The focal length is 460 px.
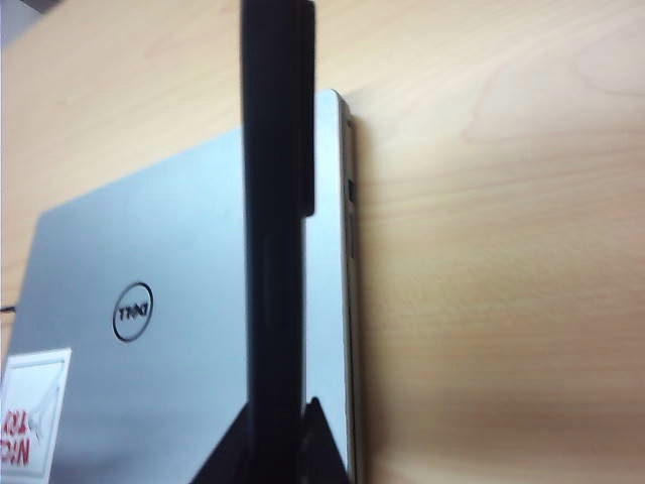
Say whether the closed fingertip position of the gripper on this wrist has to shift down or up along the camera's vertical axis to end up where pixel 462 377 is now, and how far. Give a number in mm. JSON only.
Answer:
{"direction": "down", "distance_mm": 22}

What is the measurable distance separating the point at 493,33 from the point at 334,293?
0.528 feet

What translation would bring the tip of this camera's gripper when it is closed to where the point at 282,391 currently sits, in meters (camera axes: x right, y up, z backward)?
(0.002, 0.013, 0.022)

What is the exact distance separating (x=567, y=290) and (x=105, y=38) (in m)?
0.550

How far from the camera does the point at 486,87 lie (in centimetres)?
23.6

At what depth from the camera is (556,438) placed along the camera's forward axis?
0.176 m

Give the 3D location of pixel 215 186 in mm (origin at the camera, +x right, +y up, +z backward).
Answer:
(-74, 35, -298)

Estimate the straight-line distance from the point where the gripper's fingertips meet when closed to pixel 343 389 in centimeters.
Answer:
11.6

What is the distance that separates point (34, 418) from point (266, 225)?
1.168ft

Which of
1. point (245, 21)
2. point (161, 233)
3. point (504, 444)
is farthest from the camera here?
point (161, 233)

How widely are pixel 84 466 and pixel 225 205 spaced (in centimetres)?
18.5

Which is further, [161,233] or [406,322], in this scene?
[161,233]

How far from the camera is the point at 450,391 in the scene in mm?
201

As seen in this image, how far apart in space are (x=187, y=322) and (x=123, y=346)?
5.9cm

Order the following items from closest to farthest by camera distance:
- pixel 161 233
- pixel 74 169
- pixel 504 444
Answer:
pixel 504 444 → pixel 161 233 → pixel 74 169

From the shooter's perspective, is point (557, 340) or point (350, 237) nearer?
point (557, 340)

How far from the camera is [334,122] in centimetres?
25.8

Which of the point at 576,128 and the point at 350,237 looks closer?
the point at 576,128

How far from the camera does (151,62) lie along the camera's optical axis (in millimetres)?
446

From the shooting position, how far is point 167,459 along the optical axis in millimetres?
251

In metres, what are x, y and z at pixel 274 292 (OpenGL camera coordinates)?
(-0.008, -0.008, -0.069)

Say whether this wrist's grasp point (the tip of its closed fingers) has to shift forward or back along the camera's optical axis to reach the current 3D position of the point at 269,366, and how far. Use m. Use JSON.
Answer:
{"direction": "back", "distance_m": 0.023}

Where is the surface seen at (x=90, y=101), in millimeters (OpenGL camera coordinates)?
(-255, 149, -493)

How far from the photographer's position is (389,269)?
0.234m

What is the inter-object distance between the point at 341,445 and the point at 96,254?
0.815ft

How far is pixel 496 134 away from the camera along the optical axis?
0.739 ft

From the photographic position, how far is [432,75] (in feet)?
0.843
